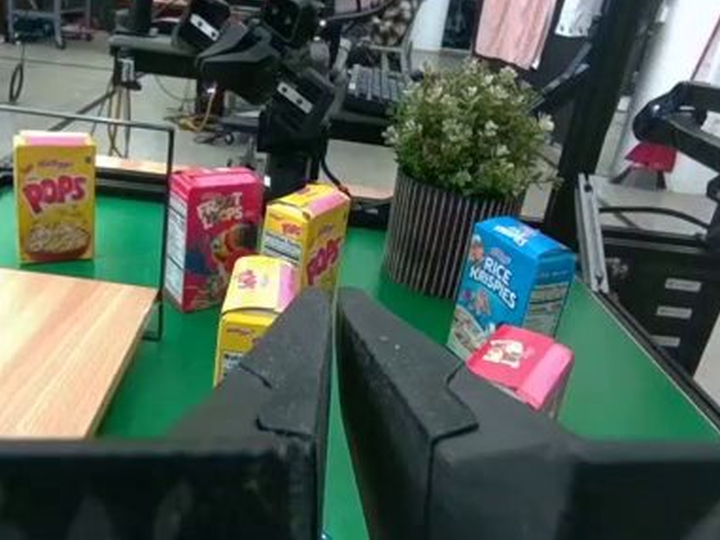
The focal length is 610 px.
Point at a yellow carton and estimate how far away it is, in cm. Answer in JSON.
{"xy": [51, 153], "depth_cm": 57.5}
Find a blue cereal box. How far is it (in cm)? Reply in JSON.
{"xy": [518, 274], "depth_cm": 46.0}
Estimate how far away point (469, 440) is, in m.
0.057
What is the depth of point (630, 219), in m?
0.905
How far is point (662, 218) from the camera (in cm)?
93.2
